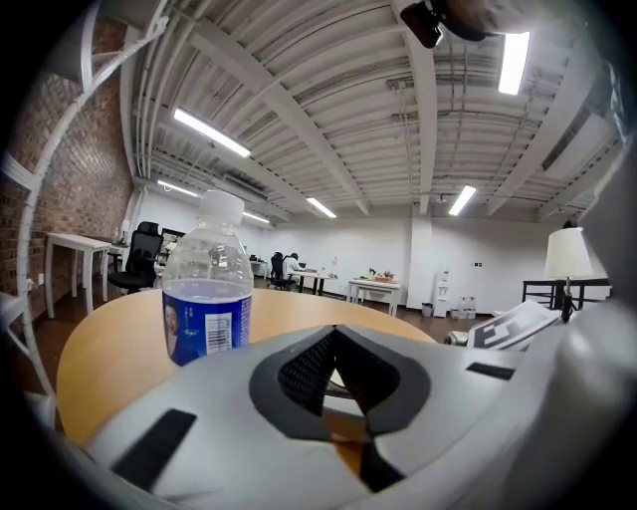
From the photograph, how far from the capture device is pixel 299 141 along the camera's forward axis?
2138mm

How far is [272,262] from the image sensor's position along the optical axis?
351.3 cm

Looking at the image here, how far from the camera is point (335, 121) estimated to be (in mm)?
1690

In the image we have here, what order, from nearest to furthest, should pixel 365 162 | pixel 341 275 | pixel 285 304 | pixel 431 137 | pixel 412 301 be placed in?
1. pixel 285 304
2. pixel 431 137
3. pixel 365 162
4. pixel 412 301
5. pixel 341 275

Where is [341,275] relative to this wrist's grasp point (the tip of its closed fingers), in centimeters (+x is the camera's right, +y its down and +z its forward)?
(33.6, 72.1, 430.1)

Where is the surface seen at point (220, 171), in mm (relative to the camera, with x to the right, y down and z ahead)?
(-2724, -1928, 2967)

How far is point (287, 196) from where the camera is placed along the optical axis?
3629mm

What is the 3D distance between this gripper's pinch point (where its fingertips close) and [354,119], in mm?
2379

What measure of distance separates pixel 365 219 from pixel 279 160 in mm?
2807

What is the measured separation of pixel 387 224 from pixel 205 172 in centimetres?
491.2

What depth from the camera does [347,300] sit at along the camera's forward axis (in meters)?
2.23

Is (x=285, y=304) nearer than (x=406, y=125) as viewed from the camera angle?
Yes

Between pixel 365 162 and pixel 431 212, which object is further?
pixel 431 212

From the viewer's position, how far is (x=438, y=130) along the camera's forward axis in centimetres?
145.4

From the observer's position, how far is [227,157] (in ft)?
7.16

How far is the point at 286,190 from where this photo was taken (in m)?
3.52

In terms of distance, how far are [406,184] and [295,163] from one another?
7.913 ft

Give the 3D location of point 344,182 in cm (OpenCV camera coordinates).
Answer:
(28.5, -132.7, 281.6)

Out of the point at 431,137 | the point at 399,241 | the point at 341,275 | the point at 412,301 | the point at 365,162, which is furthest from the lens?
the point at 341,275

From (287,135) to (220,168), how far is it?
2110 millimetres

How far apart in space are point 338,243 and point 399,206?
6.831 feet

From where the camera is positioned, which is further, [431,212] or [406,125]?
[431,212]

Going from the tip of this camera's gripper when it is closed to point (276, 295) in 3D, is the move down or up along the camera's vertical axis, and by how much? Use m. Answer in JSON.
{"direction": "down", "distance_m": 0.186}

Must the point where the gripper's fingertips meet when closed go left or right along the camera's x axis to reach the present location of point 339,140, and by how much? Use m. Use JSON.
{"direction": "right", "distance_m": 0.139}

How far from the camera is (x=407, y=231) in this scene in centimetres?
376.5

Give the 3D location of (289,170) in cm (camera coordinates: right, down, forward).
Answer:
(-90.5, -172.7, 299.3)

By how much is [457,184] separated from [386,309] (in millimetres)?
3223
